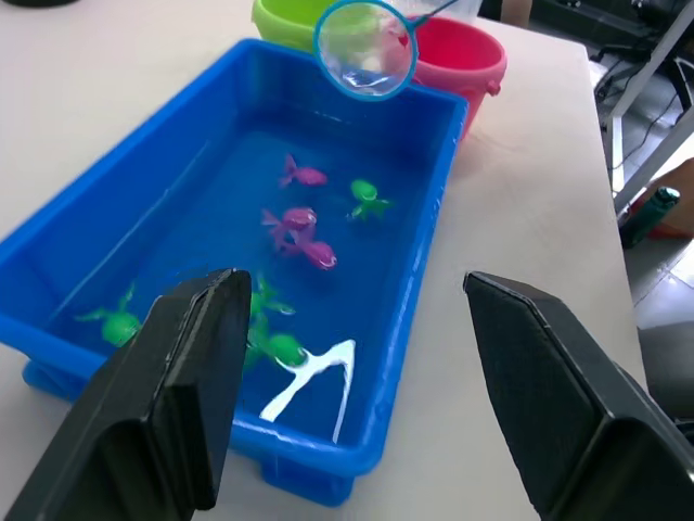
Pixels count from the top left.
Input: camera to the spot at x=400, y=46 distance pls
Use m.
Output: 0.29 m
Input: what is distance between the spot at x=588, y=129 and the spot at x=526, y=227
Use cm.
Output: 23 cm
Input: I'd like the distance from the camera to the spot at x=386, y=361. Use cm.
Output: 19 cm
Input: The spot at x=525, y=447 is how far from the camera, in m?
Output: 0.07 m
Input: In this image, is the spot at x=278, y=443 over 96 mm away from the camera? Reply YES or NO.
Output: YES
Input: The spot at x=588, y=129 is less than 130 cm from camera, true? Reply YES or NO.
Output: YES
